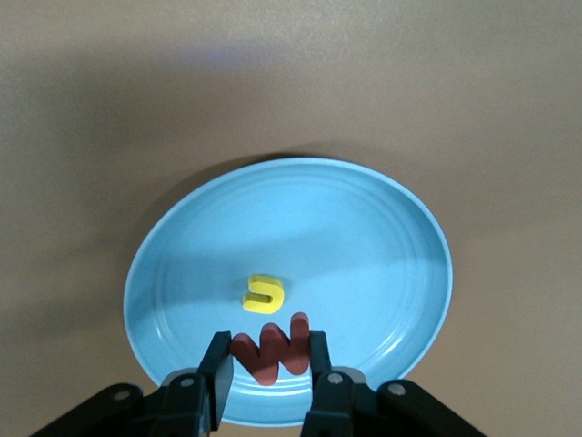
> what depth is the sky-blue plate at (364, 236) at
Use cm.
21.7 cm
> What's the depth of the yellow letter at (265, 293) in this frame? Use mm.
219 mm
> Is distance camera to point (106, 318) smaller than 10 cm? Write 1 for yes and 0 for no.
0
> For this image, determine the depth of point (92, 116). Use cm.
17.2 cm
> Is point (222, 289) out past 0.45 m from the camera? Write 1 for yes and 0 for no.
0
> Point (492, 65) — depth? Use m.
0.190 m
